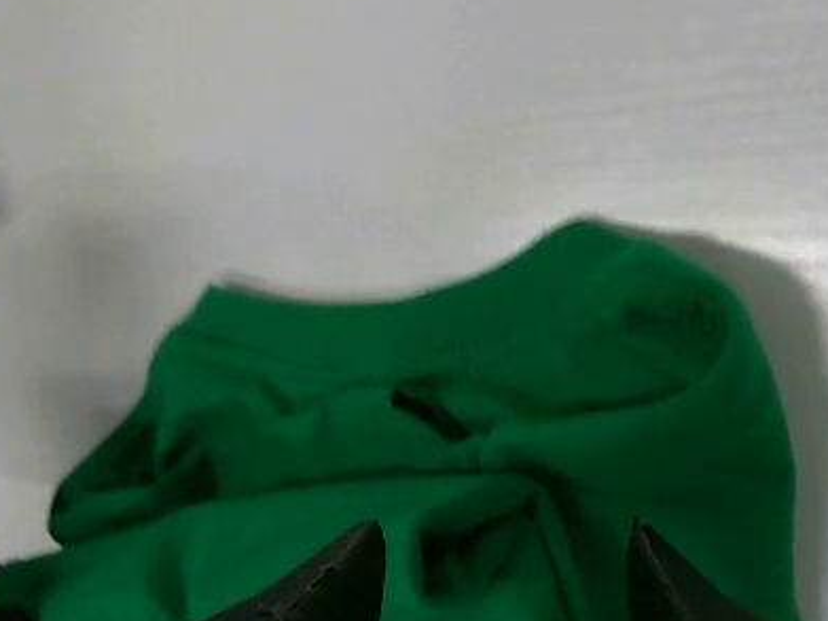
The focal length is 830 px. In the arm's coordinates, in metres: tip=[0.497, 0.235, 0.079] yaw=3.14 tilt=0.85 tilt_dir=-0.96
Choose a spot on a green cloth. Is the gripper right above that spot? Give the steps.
Green cloth: pixel (547, 399)
Going straight down, the gripper lands at: (611, 489)
Offset right in the picture ≈ -0.020 m
Offset up in the picture ≈ 0.017 m
Picture right, in the arm's axes = (cos(yaw), sin(yaw)) = (cos(3.14), sin(3.14)) = (-1.000, 0.002)
Picture up, in the arm's axes = (-sin(yaw), cos(yaw)) = (-0.002, -1.000)
Move = offset right * picture right + offset up * picture up = -0.020 * (-1.000, 0.002) + 0.017 * (-0.002, -1.000) = (0.020, -0.017) m
Goal = tip + move = (0.497, 0.235) + (0.020, -0.017) = (0.517, 0.218) m
Distance to move = sqrt(0.020^2 + (-0.017)^2) = 0.026 m
Lined up (within 0.02 m)? 0.026 >= 0.02, so no
